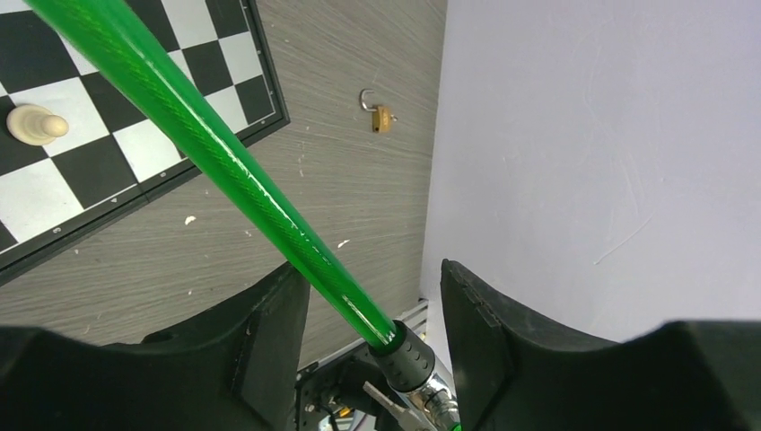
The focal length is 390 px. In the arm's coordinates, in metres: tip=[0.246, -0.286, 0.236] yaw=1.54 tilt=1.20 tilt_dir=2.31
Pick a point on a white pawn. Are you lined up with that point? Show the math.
White pawn: pixel (35, 126)
Going straight down, the gripper lands at: (96, 220)
Offset right in the image ≈ -0.030 m
Offset up in the image ≈ 0.055 m
Image right, in the arm's axes = (cos(yaw), sin(yaw)) = (cos(1.54), sin(1.54)) = (0.031, 1.000)
Image up, in the arm's axes = (-sin(yaw), cos(yaw)) = (-1.000, 0.031)
Move = offset right · image right + offset up · image up = -0.030 · (0.031, 1.000) + 0.055 · (-1.000, 0.031) = (-0.056, -0.028) m
Target = tip + move = (0.246, -0.286) + (-0.056, -0.028) = (0.190, -0.314) m
Distance to move = √((-0.056)² + (-0.028)²) = 0.063 m
Lined up (within 0.02 m)? 0.063 ≥ 0.02, so no
